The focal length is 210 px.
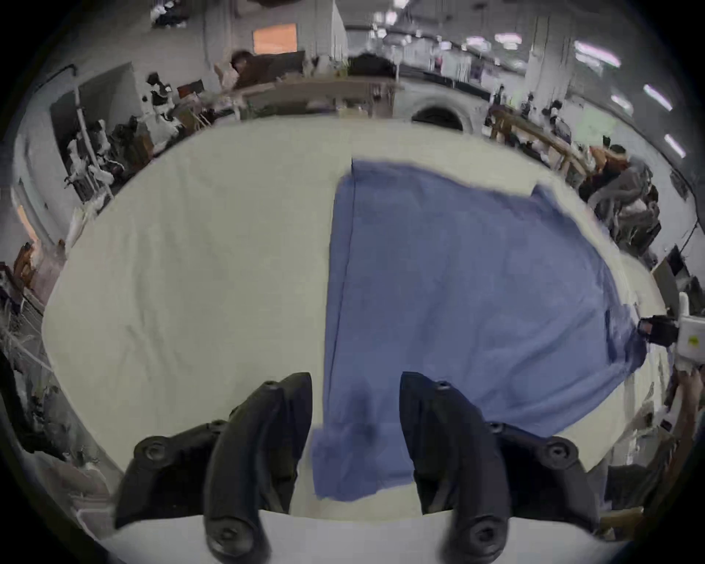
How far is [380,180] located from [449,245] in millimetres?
147

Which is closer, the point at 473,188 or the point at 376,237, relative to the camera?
the point at 376,237

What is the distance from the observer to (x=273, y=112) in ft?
3.644

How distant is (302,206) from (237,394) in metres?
0.243

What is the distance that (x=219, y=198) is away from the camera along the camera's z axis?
0.944 feet

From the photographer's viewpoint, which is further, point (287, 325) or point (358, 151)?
point (358, 151)

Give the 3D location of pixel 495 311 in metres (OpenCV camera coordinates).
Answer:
(0.160, 0.033, 0.198)

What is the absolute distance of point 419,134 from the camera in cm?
58.7

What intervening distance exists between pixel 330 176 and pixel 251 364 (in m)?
0.312

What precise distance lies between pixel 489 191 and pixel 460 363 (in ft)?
1.095

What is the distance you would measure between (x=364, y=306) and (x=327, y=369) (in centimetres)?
6.8

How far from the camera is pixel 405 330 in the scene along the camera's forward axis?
186 mm

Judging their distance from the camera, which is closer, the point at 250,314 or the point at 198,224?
the point at 250,314

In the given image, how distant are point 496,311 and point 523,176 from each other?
63.6 cm

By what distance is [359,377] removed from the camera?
162 mm

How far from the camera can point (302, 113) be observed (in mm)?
1260

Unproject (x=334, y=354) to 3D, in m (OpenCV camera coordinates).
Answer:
(-0.016, 0.061, 0.172)

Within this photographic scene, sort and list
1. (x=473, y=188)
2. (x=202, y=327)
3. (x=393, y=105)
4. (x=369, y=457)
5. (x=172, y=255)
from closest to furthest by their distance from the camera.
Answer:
1. (x=369, y=457)
2. (x=202, y=327)
3. (x=172, y=255)
4. (x=473, y=188)
5. (x=393, y=105)

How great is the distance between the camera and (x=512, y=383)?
149 millimetres

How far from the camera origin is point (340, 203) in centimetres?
28.2

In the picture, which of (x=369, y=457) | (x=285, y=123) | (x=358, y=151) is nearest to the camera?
(x=369, y=457)

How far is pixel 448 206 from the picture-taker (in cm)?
28.9

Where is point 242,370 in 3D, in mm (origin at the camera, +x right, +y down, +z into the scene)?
(-96, 77, 156)
